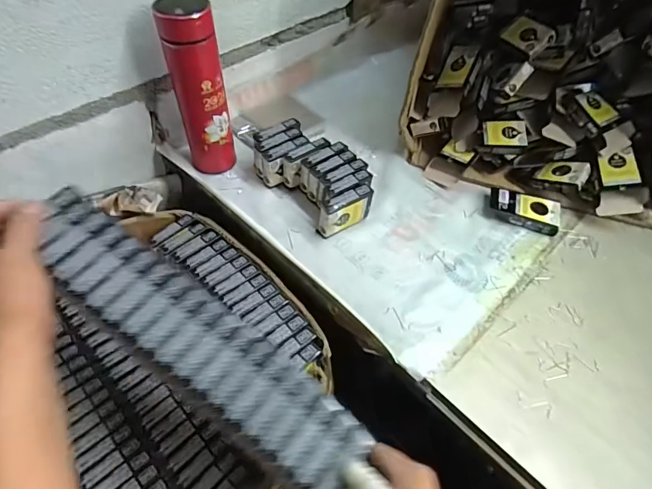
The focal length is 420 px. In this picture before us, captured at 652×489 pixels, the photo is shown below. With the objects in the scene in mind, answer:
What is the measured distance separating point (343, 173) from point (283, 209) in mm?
97

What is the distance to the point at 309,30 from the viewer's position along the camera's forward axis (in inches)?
27.28

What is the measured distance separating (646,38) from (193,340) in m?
0.69

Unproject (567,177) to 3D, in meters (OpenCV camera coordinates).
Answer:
(0.344, -0.095, 0.590)

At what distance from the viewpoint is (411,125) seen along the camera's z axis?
25.55 inches

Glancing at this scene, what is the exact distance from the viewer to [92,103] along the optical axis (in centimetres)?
52.0

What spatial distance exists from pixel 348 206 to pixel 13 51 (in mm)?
397

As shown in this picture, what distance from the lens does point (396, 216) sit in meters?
0.58

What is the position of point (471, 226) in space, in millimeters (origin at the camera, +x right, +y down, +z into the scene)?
(207, -26, 587)

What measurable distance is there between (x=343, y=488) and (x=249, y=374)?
114 mm

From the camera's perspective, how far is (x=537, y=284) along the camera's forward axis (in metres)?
0.54

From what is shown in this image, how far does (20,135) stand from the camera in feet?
1.59

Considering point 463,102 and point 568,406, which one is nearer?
point 568,406

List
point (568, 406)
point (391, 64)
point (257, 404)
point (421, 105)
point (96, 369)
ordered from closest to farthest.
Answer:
point (257, 404) < point (568, 406) < point (96, 369) < point (421, 105) < point (391, 64)

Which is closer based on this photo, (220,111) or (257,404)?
(257,404)

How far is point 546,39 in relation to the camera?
1.913 feet

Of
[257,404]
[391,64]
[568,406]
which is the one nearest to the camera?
[257,404]

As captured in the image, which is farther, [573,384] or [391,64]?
[391,64]

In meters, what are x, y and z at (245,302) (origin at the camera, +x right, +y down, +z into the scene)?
(-0.100, 0.072, 0.519)

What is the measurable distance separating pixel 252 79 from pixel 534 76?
0.42 metres

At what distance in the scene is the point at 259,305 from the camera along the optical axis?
51.7cm

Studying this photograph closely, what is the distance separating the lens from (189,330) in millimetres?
345

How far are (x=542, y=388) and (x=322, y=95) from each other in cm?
60.0
